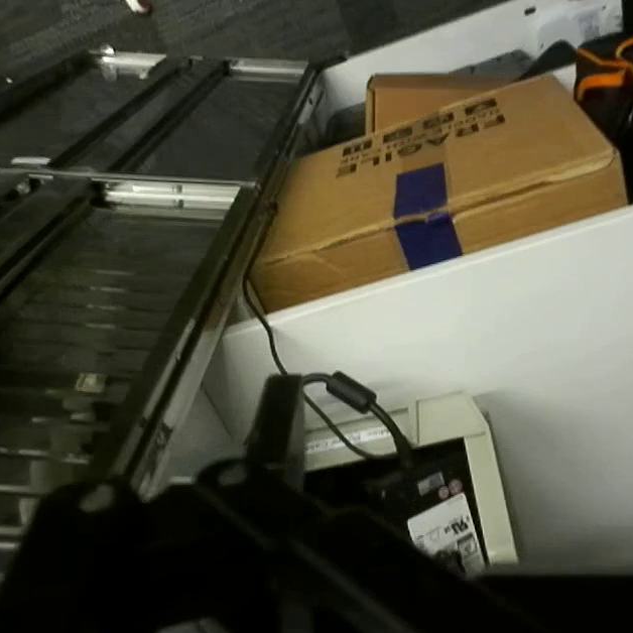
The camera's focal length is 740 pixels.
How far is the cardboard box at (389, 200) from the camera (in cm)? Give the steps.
Physical span ~ 32.4 cm
Endpoints: (267, 238), (601, 135)
Span in pixels = sqrt((601 - 267)**2 + (238 - 135)**2) = 350 px
Depth = focal length * physical span / span in pixels = 740 * 32.4 / 350 = 68.5 cm
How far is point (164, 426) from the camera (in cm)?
46.5
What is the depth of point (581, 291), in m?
0.573
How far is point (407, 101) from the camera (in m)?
1.002
